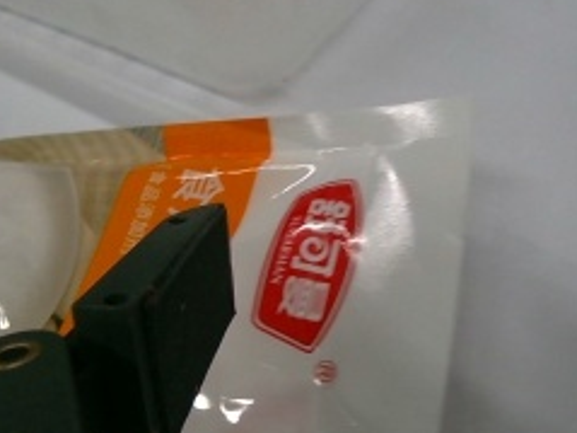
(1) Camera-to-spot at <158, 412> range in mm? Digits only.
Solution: 73
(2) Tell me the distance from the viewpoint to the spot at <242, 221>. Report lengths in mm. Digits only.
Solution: 157
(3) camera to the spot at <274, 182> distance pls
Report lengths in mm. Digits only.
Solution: 161
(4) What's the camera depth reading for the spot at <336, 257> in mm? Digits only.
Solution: 143
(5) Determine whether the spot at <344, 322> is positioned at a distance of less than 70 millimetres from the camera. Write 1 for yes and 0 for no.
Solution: 0
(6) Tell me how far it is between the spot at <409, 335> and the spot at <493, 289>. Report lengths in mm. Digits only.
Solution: 29
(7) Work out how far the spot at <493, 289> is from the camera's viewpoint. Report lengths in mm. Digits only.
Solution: 142
